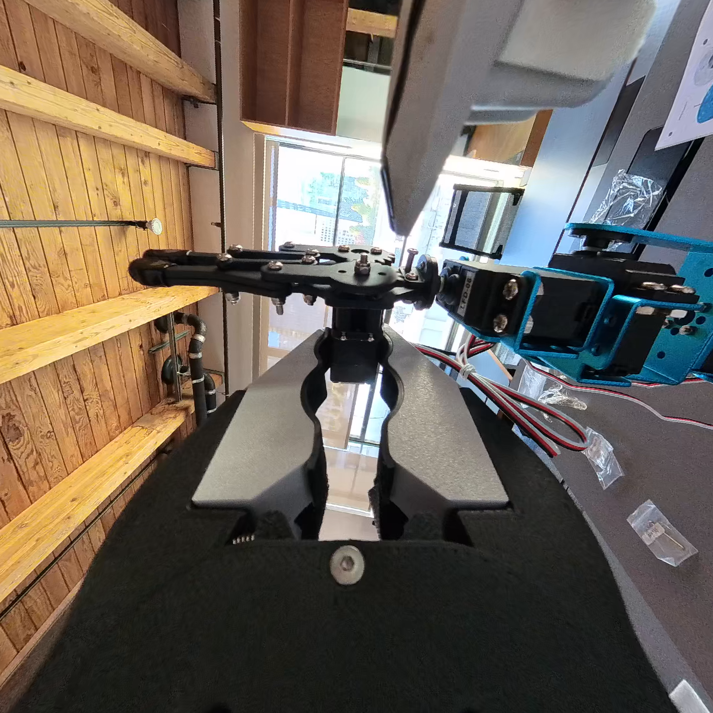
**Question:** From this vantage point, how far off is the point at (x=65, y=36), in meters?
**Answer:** 1.743 m

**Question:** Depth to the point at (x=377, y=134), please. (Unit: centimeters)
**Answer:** 260.5 cm

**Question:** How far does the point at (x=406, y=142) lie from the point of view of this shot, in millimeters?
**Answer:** 89 mm

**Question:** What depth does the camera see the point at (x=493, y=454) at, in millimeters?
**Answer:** 73 mm

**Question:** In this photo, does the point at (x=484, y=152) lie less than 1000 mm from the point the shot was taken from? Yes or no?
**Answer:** No

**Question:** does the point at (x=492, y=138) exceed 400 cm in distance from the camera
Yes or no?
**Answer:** No

